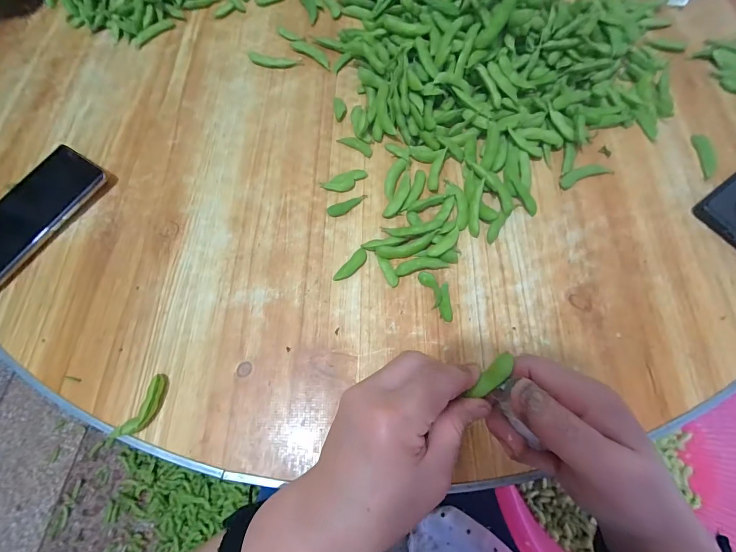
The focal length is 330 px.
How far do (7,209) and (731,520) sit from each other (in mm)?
922

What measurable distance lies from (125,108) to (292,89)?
0.196m

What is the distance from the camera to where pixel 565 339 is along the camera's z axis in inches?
10.99

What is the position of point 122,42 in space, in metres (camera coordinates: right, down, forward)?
(-0.322, -0.306, 0.430)

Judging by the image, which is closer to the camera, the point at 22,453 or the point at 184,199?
the point at 184,199

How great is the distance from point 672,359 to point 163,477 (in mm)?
1091

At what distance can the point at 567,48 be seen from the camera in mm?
354

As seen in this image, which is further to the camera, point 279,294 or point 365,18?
point 365,18

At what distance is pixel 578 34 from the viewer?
0.351 metres

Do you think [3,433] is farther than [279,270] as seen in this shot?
Yes

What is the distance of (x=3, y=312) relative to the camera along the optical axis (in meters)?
0.306

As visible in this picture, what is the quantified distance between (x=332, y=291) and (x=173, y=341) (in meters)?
0.148

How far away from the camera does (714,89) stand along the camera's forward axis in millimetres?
373

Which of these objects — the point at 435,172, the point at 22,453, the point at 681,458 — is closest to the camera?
the point at 435,172

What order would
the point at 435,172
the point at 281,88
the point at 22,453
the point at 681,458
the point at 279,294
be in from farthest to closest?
the point at 22,453 → the point at 681,458 → the point at 281,88 → the point at 435,172 → the point at 279,294

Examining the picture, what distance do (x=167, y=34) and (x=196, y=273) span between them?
0.349m

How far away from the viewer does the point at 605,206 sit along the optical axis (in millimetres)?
324

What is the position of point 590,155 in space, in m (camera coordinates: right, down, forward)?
(0.236, -0.128, 0.348)

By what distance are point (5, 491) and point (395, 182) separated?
4.112ft

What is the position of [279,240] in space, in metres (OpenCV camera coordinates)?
(-0.088, -0.035, 0.326)

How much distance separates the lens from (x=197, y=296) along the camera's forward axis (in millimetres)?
308

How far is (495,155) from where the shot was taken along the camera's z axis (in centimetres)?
33.8

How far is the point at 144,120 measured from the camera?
37.8 cm
